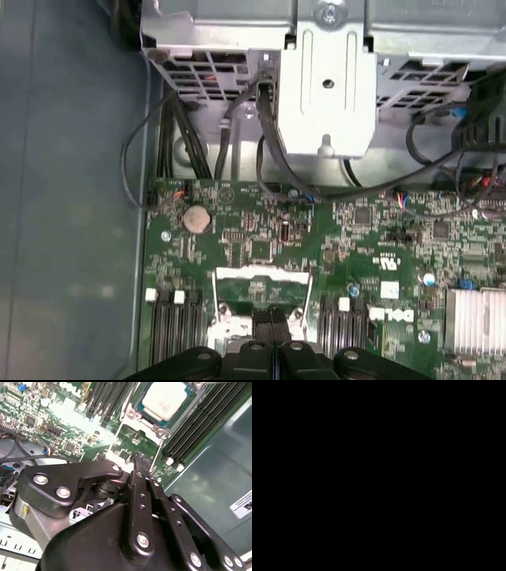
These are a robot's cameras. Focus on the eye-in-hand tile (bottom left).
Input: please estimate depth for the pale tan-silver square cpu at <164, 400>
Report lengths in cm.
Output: 19 cm.
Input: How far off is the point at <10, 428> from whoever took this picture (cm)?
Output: Estimated at 21 cm.
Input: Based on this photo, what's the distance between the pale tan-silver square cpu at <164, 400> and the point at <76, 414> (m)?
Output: ~0.11 m
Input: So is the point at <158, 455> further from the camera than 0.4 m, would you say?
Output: No.
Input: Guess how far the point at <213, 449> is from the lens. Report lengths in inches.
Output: It's 8 in away.
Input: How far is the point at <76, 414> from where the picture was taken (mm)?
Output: About 200 mm.
